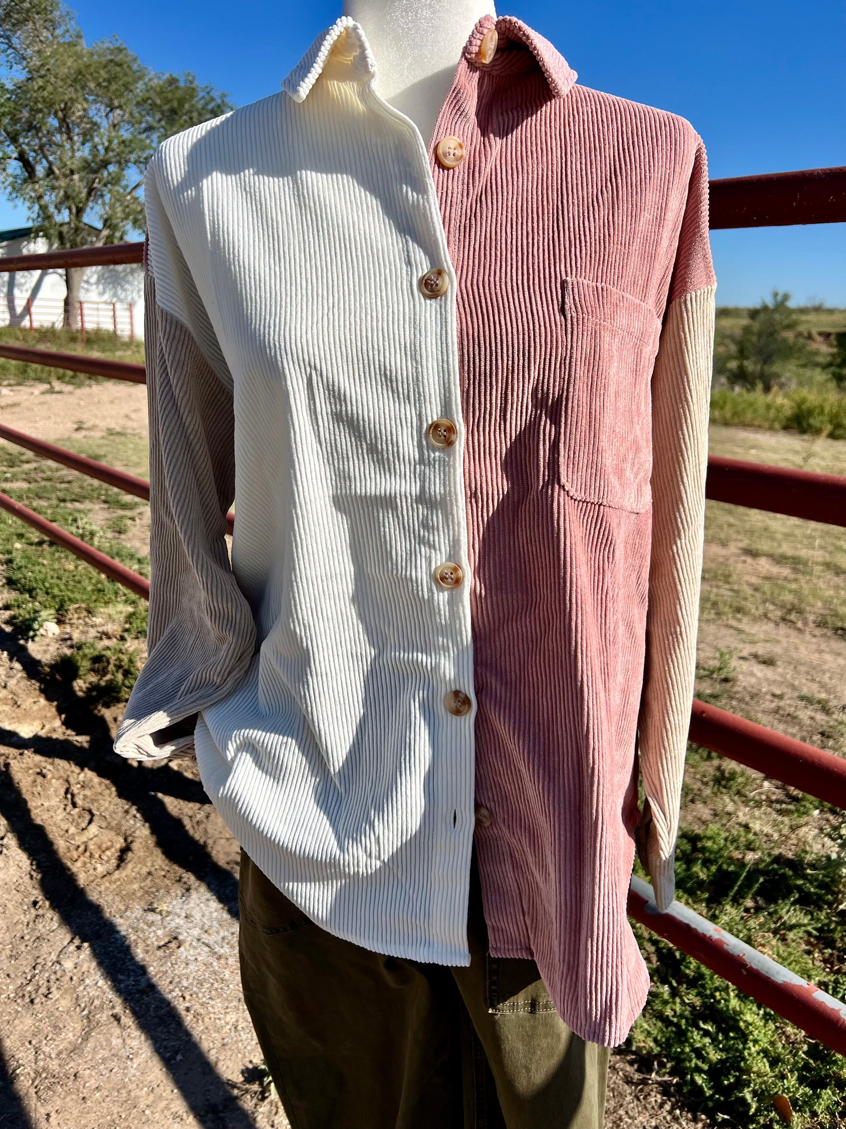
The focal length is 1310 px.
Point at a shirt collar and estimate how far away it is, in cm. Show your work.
Pixel: (469, 51)
Edges: (291, 69), (557, 51)
Span in pixels = sqrt((557 - 291)^2 + (69 - 51)^2) = 267 px
Actual span ≈ 19.3 cm
Distance = focal length * actual span / span in pixels = 1310 * 19.3 / 267 = 94.7 cm
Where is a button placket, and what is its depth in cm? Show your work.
Pixel: (441, 442)
Edges: (441, 108), (469, 825)
Span in pixels = sqrt((469 - 441)^2 + (825 - 108)^2) = 718 px
Actual span ≈ 51.1 cm
Distance = focal length * actual span / span in pixels = 1310 * 51.1 / 718 = 93.2 cm
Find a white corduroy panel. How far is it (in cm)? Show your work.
Pixel: (341, 499)
Edges: (327, 45), (374, 946)
Span in pixels = sqrt((374 - 327)^2 + (946 - 45)^2) = 902 px
Actual span ≈ 66.8 cm
Distance = focal length * actual span / span in pixels = 1310 * 66.8 / 902 = 97.0 cm
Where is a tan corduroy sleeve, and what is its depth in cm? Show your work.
Pixel: (678, 528)
Edges: (661, 907), (701, 145)
Span in pixels = sqrt((701 - 661)^2 + (907 - 145)^2) = 763 px
Actual span ≈ 58.9 cm
Distance = focal length * actual span / span in pixels = 1310 * 58.9 / 763 = 101.1 cm
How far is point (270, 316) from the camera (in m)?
0.958
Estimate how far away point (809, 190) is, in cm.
103.0
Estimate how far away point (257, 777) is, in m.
1.022
